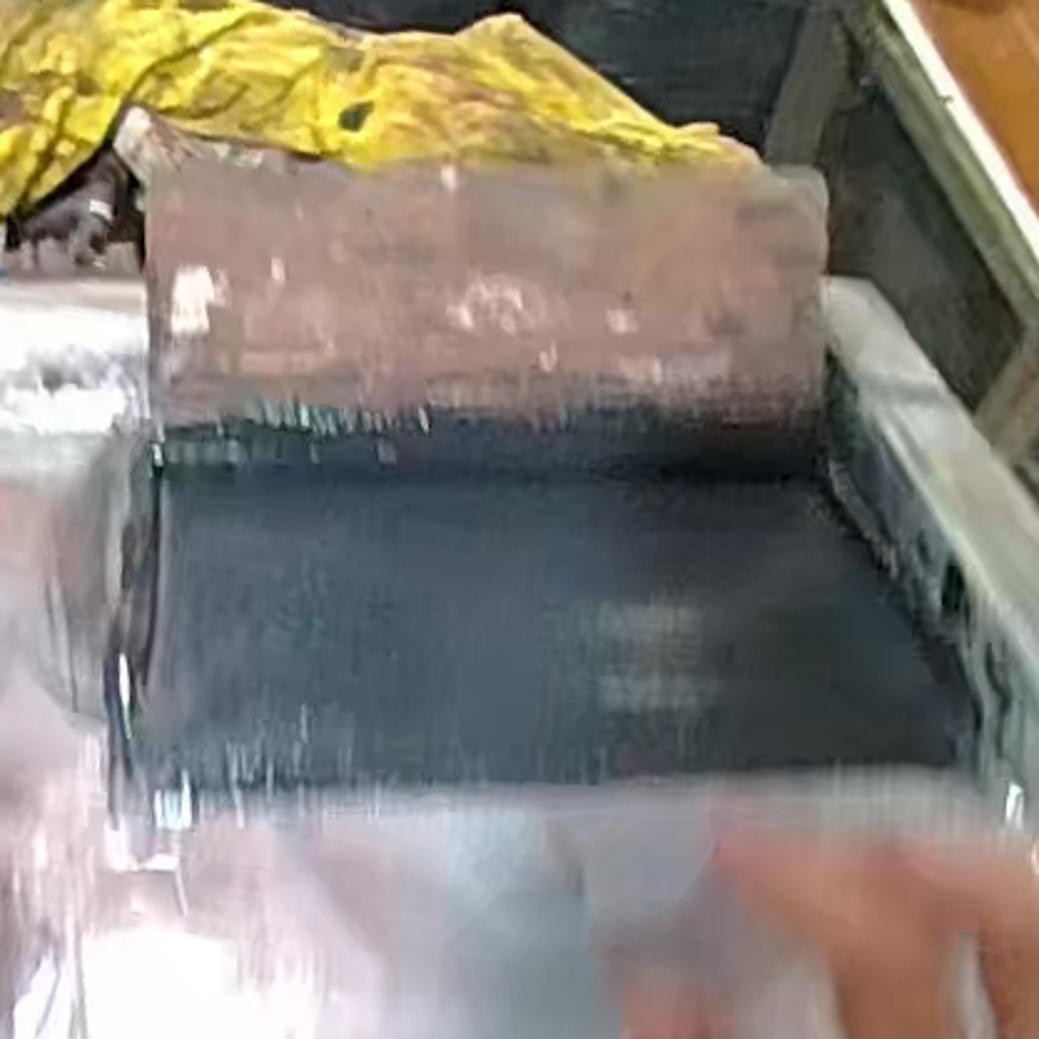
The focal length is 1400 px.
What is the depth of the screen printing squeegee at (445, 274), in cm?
56.5
